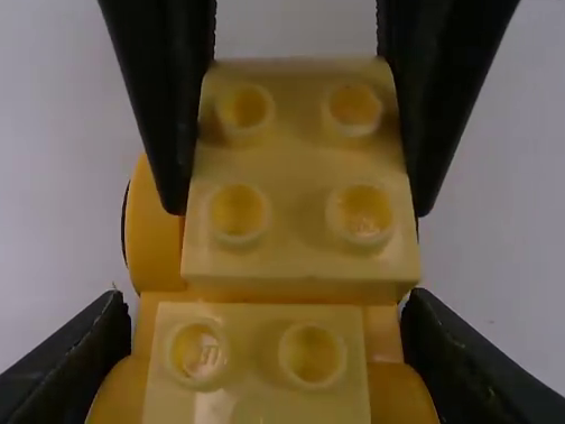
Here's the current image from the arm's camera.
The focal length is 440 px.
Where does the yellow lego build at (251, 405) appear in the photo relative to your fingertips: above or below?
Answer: below
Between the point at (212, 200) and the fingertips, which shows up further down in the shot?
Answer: the fingertips
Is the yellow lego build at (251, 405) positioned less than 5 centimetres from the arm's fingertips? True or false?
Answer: true
